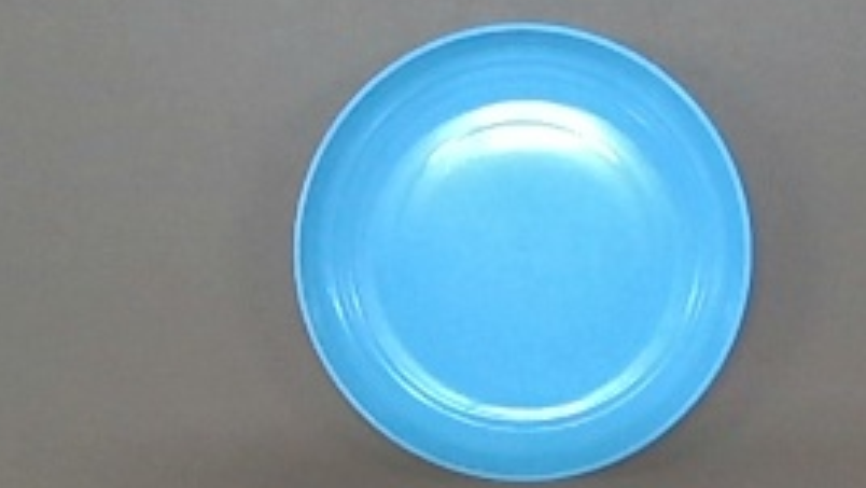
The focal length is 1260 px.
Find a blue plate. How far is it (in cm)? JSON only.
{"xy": [525, 214], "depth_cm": 55.6}
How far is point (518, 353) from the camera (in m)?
0.564
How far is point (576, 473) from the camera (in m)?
0.551
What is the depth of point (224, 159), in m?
0.561
